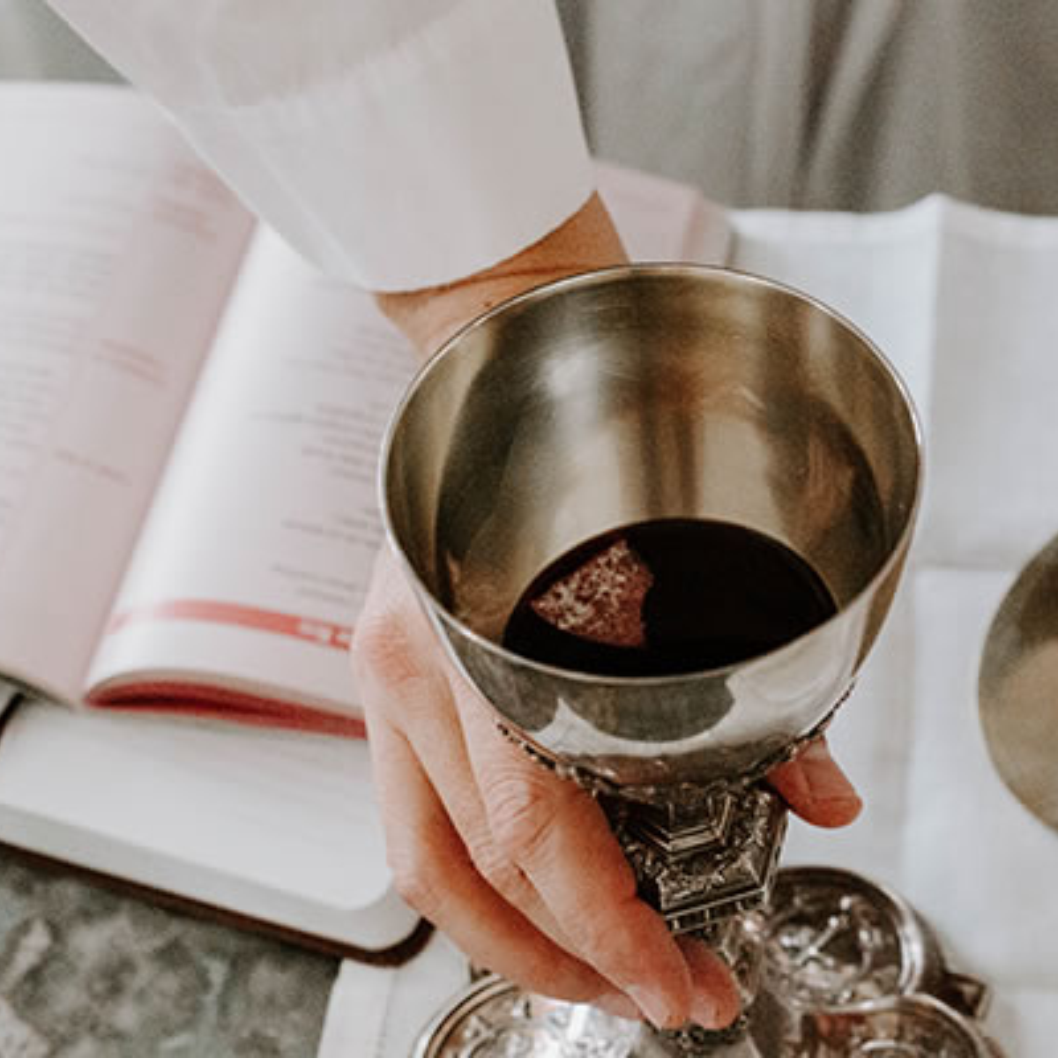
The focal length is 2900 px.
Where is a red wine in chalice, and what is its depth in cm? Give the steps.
Pixel: (667, 601)
Edges: (509, 620), (823, 583)
Span in pixels = sqrt((823 - 509)**2 + (620 - 583)**2) = 316 px
Actual span ~ 7.7 cm
Depth = focal length * actual span / span in pixels = 2900 * 7.7 / 316 = 70.7 cm
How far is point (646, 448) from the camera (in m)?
0.741
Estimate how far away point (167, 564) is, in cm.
92.9
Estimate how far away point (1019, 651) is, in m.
0.922
